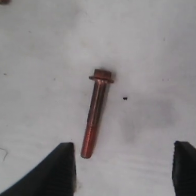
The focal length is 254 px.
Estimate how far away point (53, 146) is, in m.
0.217
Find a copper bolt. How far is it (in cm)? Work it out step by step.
Pixel: (96, 114)
Edges: (82, 145), (104, 69)
Size in the image = sqrt((104 - 82)^2 + (145 - 69)^2) = 79 px
Actual size ≈ 6.6 cm
Depth = focal length * actual size / size in the image = 254 * 6.6 / 79 = 21.2 cm
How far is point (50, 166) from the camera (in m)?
0.092
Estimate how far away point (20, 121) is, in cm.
21.9
